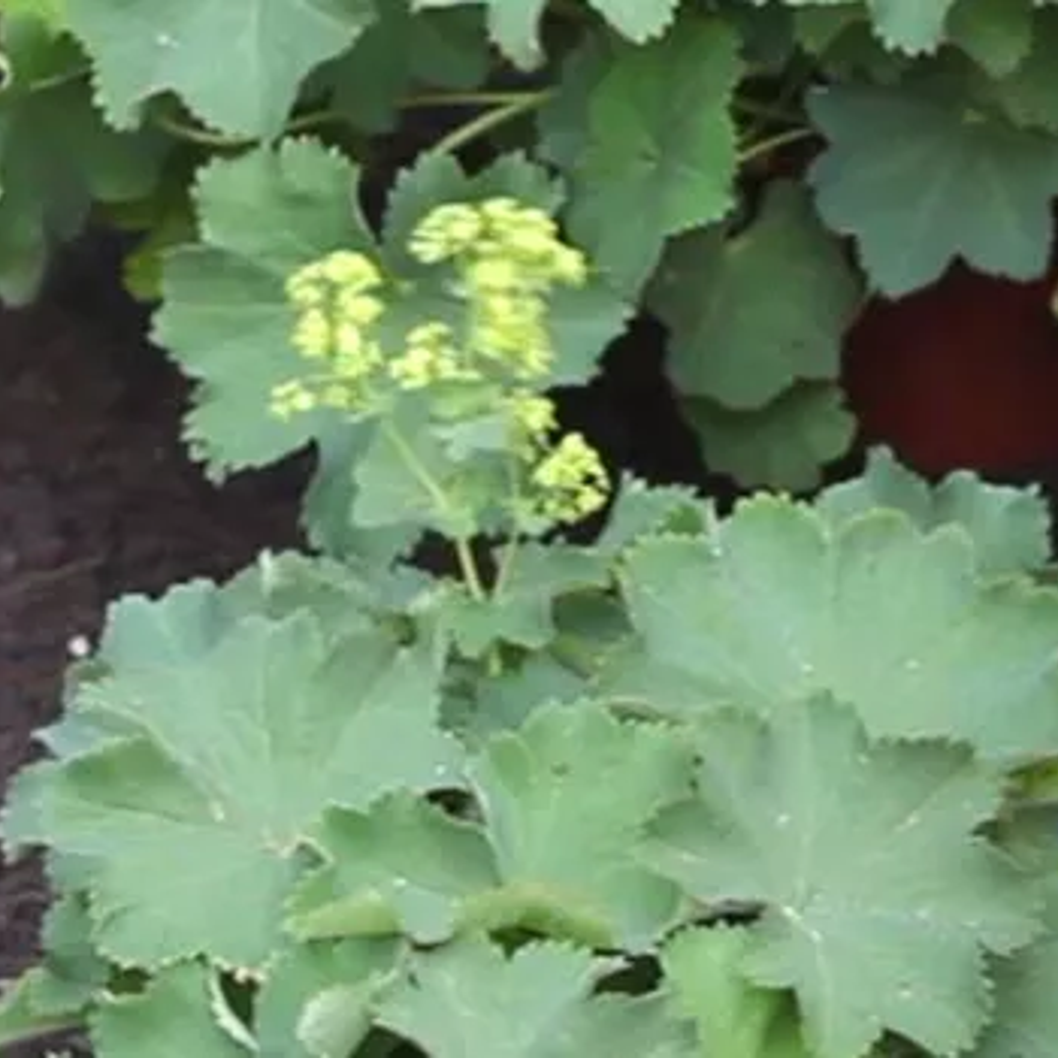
Q: Tell me if the yellow-green flower cluster at (451, 352) would slide into a 0.09 feet opening without touching the sides. (yes/no)
A: no
